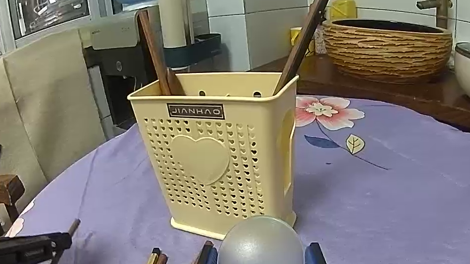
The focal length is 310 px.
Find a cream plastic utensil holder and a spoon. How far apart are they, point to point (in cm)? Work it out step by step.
Cream plastic utensil holder: at (220, 154), depth ≈ 24.6 cm
Spoon: at (262, 254), depth ≈ 12.2 cm
Offset in the image plane ≈ 6.0 cm
Depth offset = 24.6 - 12.2 = 12.4 cm
Total distance = √(offset in the image plane² + depth offset²) = √(6.0² + 12.4²) = 13.8 cm
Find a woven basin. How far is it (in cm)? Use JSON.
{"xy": [383, 50], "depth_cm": 64.6}
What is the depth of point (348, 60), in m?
0.736
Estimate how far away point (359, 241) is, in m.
0.287
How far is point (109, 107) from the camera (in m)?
1.045
